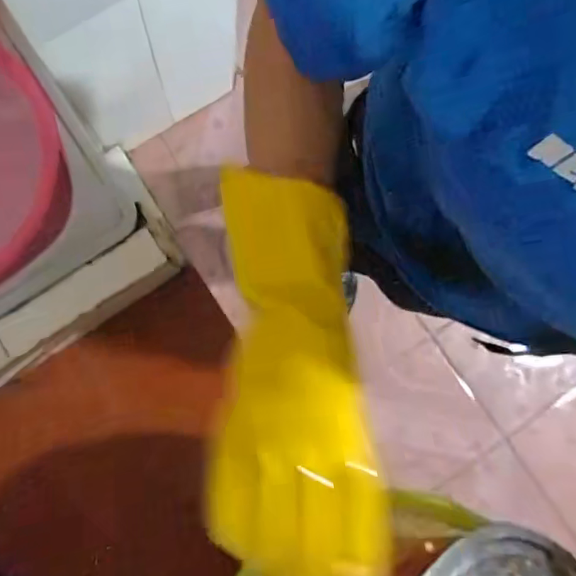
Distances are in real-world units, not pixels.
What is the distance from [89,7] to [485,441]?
1366 mm

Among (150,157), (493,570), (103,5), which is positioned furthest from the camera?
(150,157)

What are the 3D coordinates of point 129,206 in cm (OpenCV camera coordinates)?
(-40.7, -21.3, 119.0)

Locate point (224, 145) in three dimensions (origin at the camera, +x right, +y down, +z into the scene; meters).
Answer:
(-0.201, -0.438, 1.435)

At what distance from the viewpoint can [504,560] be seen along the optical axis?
449mm

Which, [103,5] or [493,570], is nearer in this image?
[493,570]

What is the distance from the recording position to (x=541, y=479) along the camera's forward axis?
1.43 meters

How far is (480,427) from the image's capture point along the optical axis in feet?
4.67

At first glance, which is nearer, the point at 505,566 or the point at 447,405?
the point at 505,566

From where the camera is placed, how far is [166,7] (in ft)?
2.88

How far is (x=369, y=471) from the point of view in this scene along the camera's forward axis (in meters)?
0.31

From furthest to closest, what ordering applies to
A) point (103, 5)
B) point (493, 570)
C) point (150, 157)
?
1. point (150, 157)
2. point (103, 5)
3. point (493, 570)

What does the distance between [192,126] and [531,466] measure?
1259 mm

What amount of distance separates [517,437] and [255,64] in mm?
1311

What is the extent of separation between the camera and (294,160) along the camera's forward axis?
0.46 m

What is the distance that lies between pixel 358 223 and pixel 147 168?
3.352ft

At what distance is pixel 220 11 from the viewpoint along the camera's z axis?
974mm

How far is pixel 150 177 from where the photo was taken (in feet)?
4.55

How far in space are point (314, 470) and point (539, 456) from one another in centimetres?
130.4

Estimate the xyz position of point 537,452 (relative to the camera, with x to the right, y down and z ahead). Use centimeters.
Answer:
(60.3, 39.5, 143.1)

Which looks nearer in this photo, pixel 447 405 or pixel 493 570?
pixel 493 570

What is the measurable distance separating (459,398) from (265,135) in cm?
114.7

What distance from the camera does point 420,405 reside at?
4.601 ft
